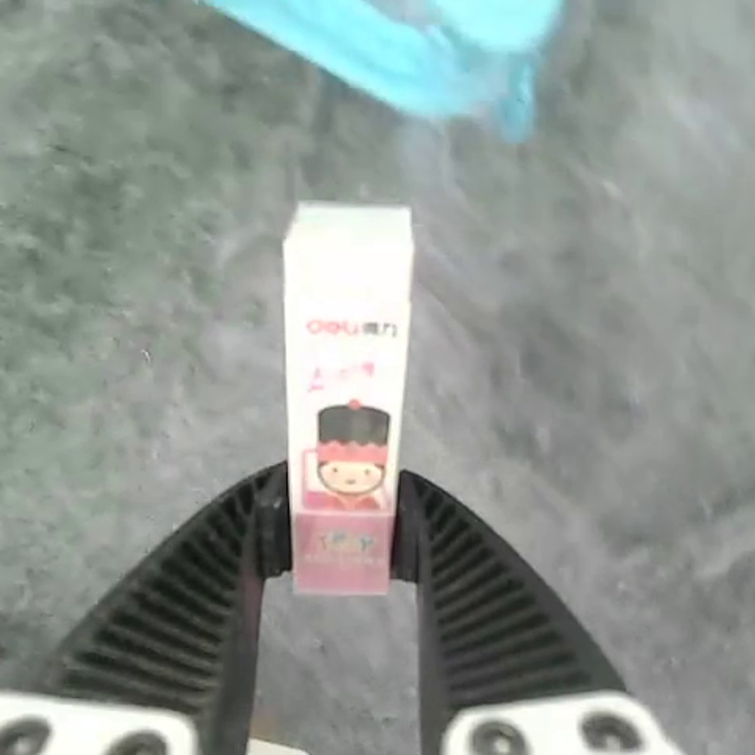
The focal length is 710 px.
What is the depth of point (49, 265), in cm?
22.3
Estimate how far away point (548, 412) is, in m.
0.242
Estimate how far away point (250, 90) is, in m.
0.219
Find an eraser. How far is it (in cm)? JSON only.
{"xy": [346, 348], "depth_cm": 10.5}
